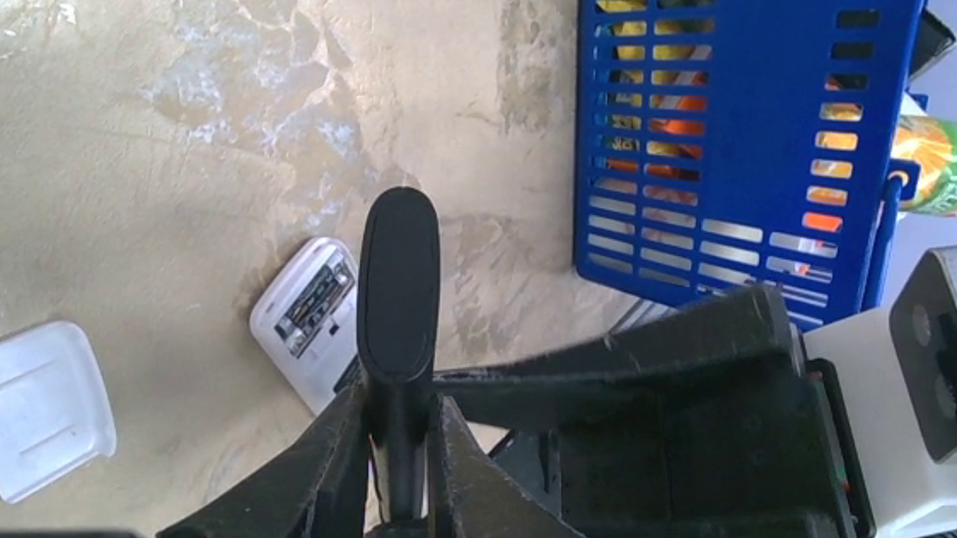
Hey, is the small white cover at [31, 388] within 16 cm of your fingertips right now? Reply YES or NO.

YES

